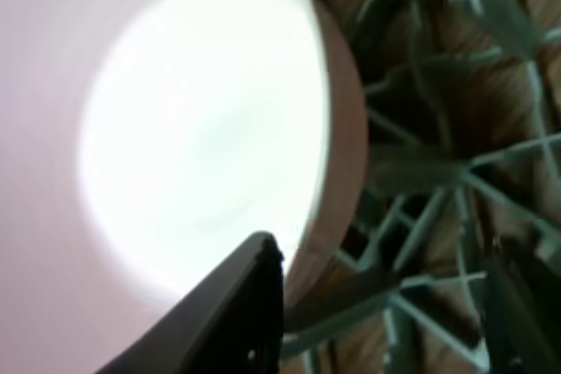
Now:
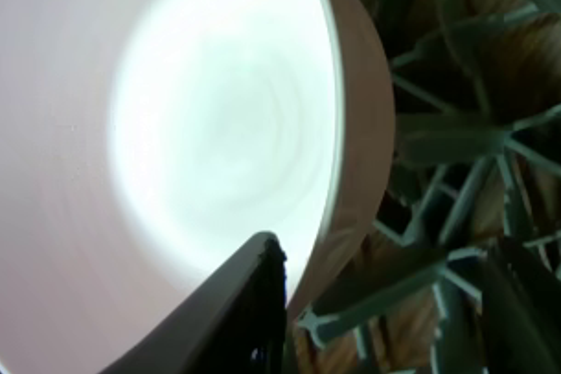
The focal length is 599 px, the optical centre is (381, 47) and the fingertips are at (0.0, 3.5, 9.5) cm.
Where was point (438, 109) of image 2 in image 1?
[402, 140]
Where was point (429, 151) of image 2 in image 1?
[392, 180]
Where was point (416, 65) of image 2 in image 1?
[385, 95]
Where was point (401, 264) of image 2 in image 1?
[355, 289]
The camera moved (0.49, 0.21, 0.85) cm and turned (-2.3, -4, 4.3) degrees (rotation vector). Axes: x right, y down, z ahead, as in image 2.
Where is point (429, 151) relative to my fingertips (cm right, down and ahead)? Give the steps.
Same point in image 1: (392, 180)
Lens distortion: small
Without the rotation = (392, 180) rotated by (2.3, 4, -4.3) degrees = (443, 153)
Disparity in x = 443 - 429 = 14 px
Pixels from centre = 443 - 381 = 62 px
Depth = (focal length · move right - pixels from centre · move ahead) / disparity = (599 · 0.49 - 62 · 0.85) / 14 = (293.51 - 52.7) / 14 = 240.81 / 14 = 17.2 cm
Right of the camera = (x - centre x) · depth / focal length = (429 - 381) · 17.2 / 599 = 1.4 cm
Down from the camera = (y - centre y) · depth / focal length = (151 - 47) · 17.2 / 599 = 3.0 cm
Offset = (right, down, depth) - fingertips = (1.4, 3.0, 17.2) - (0.0, 3.5, 9.5) = (1.4, -0.5, 7.7) cm
Between the fingers? no
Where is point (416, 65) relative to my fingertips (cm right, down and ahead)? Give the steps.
Same point in image 1: (385, 95)
Lens distortion: small, but the parallax is too slight for a reliable depth
Estimated depth ≈ 23.1 cm
Right of the camera = (x - centre x) · depth / focal length = (416 - 381) · 23.1 / 599 = 1.3 cm
Down from the camera = (y - centre y) · depth / focal length = (65 - 47) · 23.1 / 599 = 0.7 cm
Offset = (right, down, depth) - fingertips = (1.3, 0.7, 23.1) - (0.0, 3.5, 9.5) = (1.3, -2.8, 13.6) cm
Between the fingers? no
